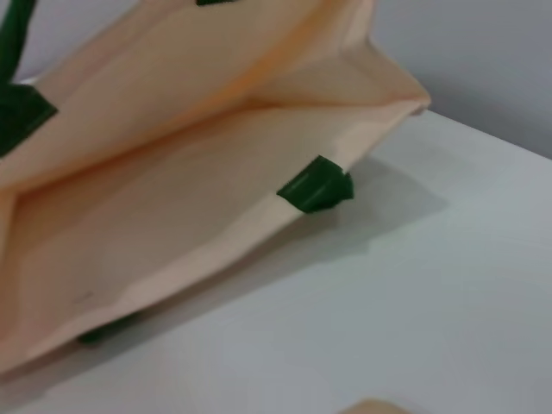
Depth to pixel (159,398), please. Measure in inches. 10.0 in, roughly.
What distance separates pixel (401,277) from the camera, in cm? About 29.4 cm.
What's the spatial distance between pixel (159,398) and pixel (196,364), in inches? approx 0.9 in
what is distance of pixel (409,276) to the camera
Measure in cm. Depth: 29.3 cm.
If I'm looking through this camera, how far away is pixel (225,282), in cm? About 31.2 cm.
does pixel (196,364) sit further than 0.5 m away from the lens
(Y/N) N
